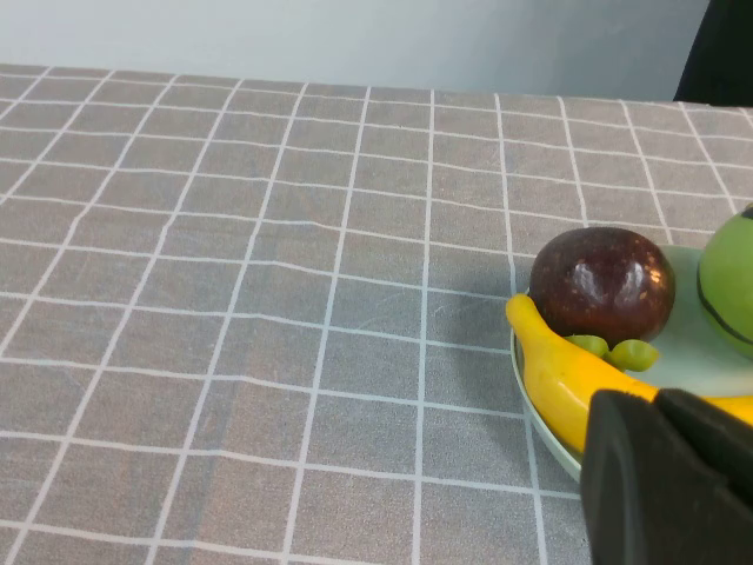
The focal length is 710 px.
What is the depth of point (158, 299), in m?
0.35
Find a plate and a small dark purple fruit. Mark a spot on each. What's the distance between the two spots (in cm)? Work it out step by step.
Plate: at (699, 364), depth ~ 34.4 cm
Small dark purple fruit: at (602, 281), depth ~ 30.7 cm
Offset across the image ~ 6.9 cm
Depth offset = 34.4 - 30.7 = 3.7 cm
Total distance = sqrt(offset across the image**2 + depth offset**2) = sqrt(6.9**2 + 3.7**2) = 7.8 cm
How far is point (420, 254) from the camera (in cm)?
39.5
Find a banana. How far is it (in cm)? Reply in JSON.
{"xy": [562, 376], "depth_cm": 28.6}
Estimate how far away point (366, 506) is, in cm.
28.0
